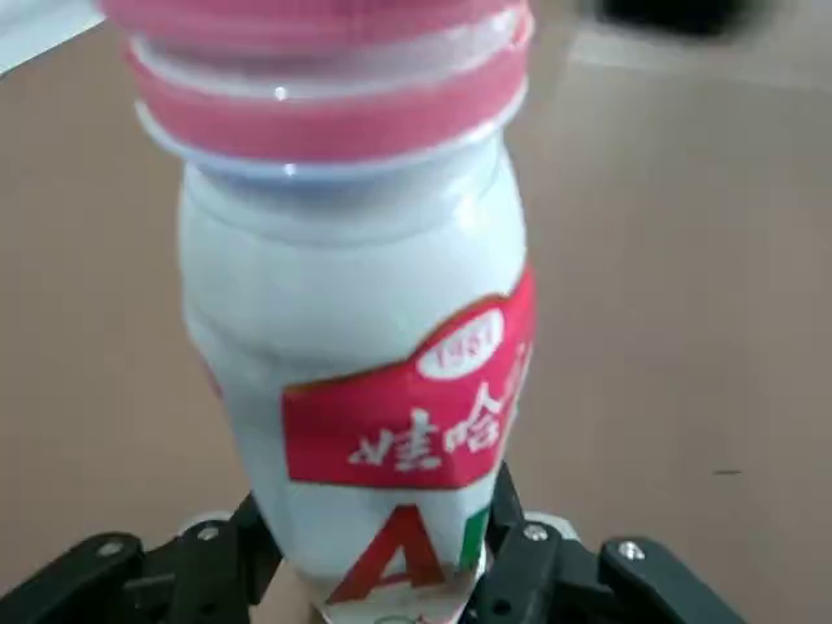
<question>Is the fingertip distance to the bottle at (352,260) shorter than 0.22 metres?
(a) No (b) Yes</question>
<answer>b</answer>
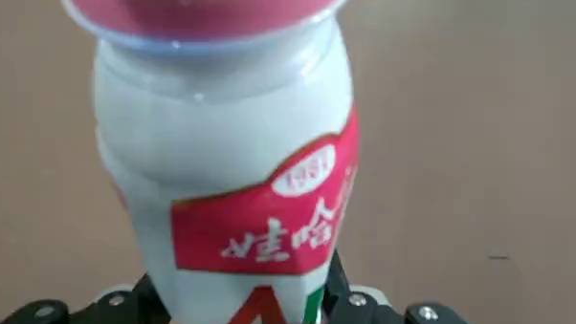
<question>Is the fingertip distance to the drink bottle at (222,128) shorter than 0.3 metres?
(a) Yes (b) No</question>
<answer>a</answer>
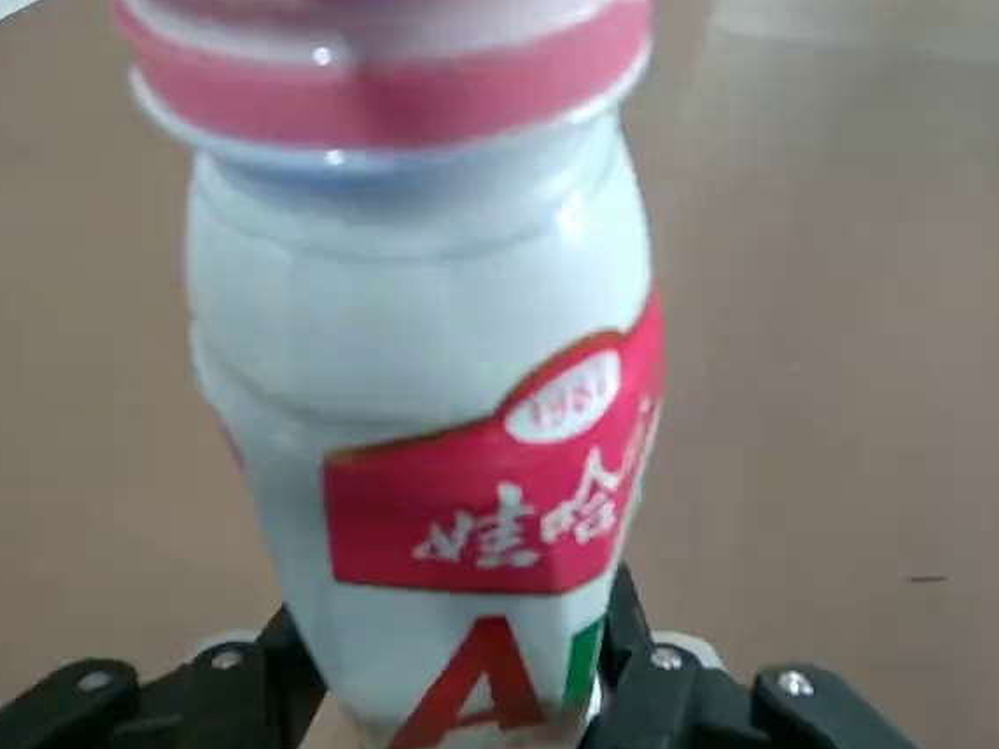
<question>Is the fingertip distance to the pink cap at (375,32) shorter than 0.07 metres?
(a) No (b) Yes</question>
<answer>a</answer>
